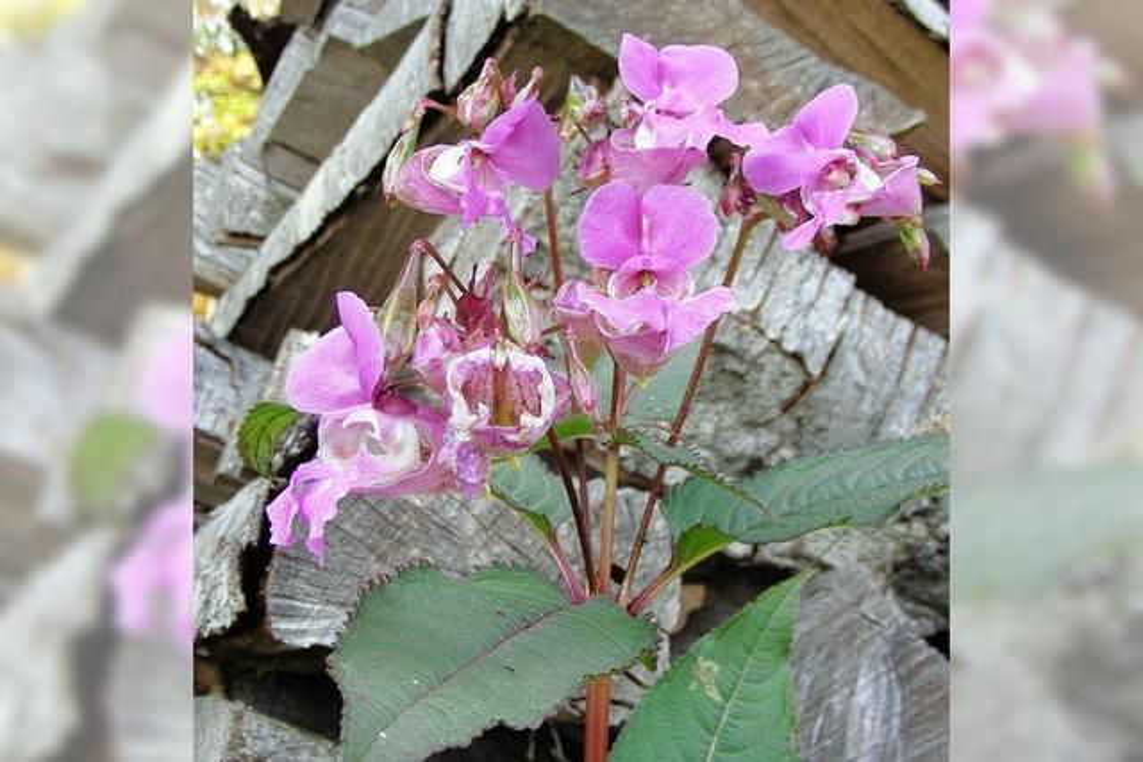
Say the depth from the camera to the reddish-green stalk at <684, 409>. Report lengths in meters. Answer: About 0.437m.
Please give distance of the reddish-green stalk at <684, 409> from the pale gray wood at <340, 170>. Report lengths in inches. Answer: It's about 6.0in.
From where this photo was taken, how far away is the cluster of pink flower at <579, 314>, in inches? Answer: 15.7in, roughly.
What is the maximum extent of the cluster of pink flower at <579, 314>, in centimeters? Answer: About 15.5cm.
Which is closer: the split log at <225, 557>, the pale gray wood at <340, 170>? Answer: It looks like the split log is nearer.
